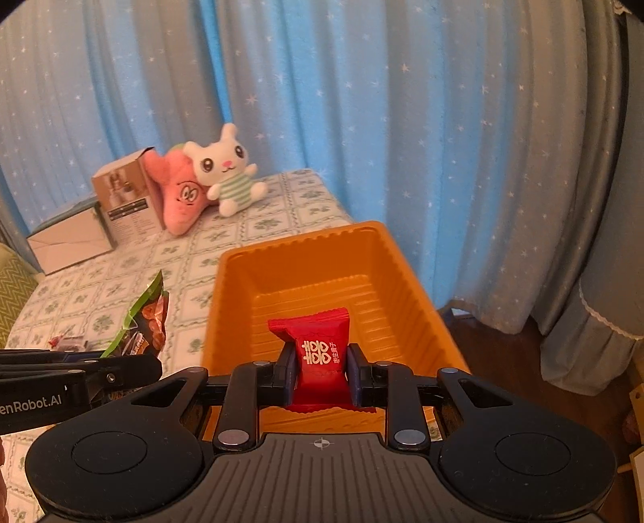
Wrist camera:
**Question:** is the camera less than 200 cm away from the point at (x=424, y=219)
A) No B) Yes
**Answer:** B

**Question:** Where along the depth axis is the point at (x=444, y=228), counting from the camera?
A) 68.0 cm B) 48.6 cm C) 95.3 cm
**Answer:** C

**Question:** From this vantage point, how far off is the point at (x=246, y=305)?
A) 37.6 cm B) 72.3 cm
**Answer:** A

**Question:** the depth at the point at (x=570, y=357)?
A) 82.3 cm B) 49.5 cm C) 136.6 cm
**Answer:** A

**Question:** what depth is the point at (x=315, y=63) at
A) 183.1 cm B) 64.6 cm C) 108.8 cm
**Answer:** B

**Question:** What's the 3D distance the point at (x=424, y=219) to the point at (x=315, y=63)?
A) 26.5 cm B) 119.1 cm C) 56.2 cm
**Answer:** C

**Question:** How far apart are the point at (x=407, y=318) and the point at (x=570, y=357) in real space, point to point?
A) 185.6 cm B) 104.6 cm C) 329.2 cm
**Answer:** B

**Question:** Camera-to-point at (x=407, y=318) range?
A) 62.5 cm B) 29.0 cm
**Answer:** B

